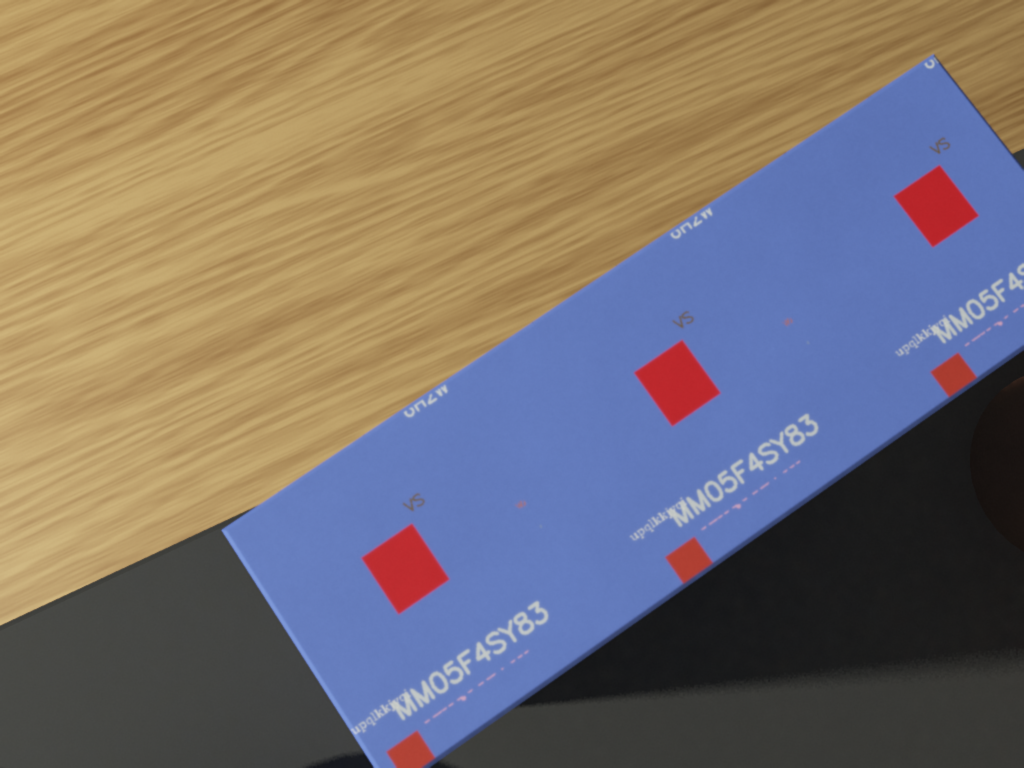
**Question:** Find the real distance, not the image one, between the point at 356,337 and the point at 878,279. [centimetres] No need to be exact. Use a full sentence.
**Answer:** The actual distance between the point at 356,337 and the point at 878,279 is close to 109 cm.

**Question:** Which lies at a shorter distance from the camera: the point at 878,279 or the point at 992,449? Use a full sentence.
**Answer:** Between the point at 878,279 and the point at 992,449, the one closer to the camera is the point at 878,279.

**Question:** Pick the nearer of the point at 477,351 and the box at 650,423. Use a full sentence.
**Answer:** Comparing the point at 477,351 with the box at 650,423, the nearer to the camera is the box at 650,423.

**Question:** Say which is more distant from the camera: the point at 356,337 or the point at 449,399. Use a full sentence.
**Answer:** Depth comparison of the point at 356,337 and the point at 449,399: the farther is the point at 356,337.

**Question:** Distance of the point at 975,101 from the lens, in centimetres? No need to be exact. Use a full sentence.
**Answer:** The depth of the point at 975,101 is 135 cm.

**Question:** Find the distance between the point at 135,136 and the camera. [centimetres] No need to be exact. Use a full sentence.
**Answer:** Relative to the camera, the point at 135,136 sits at a depth of 135 cm.

